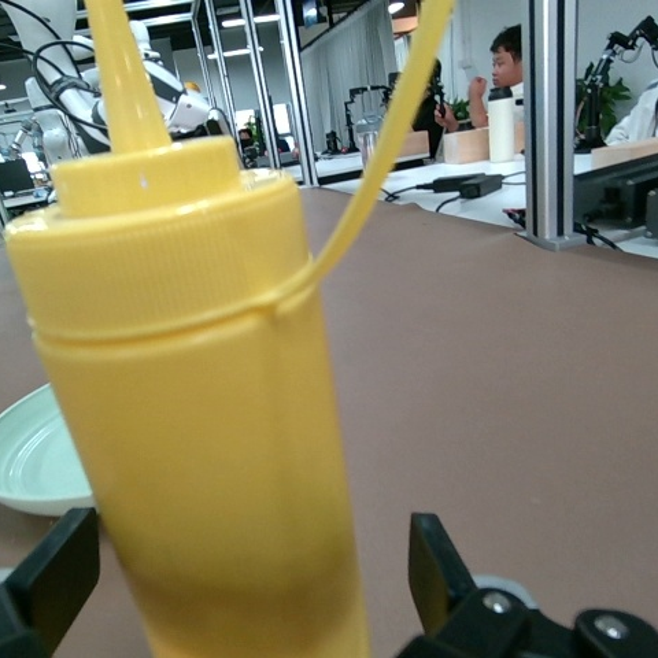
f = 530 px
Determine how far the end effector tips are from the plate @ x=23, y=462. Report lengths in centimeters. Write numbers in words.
Twenty-two centimetres
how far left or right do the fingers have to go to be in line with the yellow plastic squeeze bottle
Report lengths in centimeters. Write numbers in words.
Left: one centimetre
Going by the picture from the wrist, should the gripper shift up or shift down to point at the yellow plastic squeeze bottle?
Up
